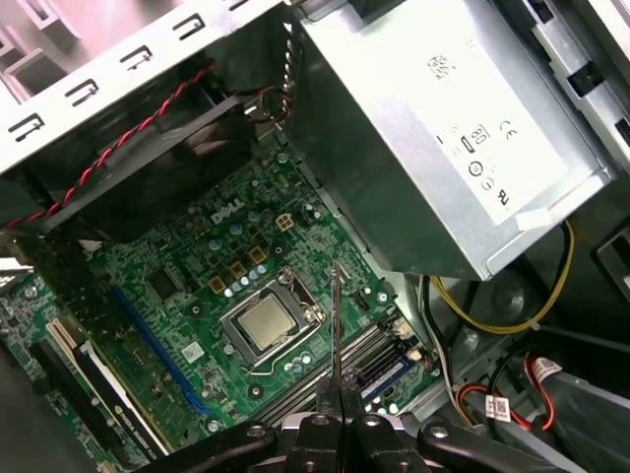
Operator: Of pixel (186, 74) and pixel (358, 282), which one is farther from the camera? Tell me briefly.
Robot: Comparing pixel (186, 74) and pixel (358, 282), the more distant object is pixel (358, 282).
Operator: Which one's nearer, pixel (466, 111) or pixel (101, 231)? Tell me briefly.
Robot: Between pixel (466, 111) and pixel (101, 231), the one more in the foreground is pixel (466, 111).
Operator: Give me the range from the camera to pixel (572, 168). Roughly is fine. Tell me briefly.
Robot: In this image, the depth of pixel (572, 168) is roughly 7 inches.
Operator: Work out how far pixel (70, 30) is from the camera's viewpoint. Roughly is fine. Tell me briefly.
Robot: In this image, the depth of pixel (70, 30) is roughly 11 inches.
